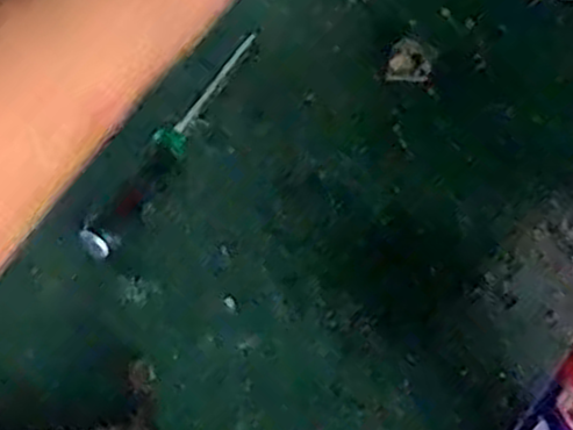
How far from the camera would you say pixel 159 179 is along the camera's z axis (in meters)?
0.67

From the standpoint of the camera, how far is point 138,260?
63.6 centimetres

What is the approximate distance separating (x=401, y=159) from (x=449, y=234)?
7.0 centimetres

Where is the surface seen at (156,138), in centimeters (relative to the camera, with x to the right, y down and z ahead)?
(-9.7, -5.7, 68.4)

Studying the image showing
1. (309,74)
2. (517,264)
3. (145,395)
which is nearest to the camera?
(145,395)

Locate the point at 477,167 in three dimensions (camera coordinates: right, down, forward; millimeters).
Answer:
(142, -37, 722)

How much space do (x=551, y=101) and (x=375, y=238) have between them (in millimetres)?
188

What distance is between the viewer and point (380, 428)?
60.0 centimetres

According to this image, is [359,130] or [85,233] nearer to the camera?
[85,233]

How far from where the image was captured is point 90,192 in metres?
0.65

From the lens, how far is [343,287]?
661 mm

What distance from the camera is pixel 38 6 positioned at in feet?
1.06

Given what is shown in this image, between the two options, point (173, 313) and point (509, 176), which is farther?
point (509, 176)

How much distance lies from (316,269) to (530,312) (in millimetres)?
145

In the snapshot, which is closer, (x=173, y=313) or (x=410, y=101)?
(x=173, y=313)

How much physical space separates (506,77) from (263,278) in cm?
27.1

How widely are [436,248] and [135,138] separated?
0.23 meters

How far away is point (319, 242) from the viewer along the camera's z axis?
680 mm

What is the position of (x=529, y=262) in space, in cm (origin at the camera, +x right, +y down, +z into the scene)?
(16.7, 3.1, 67.8)

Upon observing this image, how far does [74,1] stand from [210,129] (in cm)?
37.6

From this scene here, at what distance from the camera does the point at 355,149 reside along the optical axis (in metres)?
0.72

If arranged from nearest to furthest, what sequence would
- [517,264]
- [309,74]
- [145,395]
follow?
[145,395], [517,264], [309,74]

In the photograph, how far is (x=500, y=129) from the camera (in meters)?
0.74
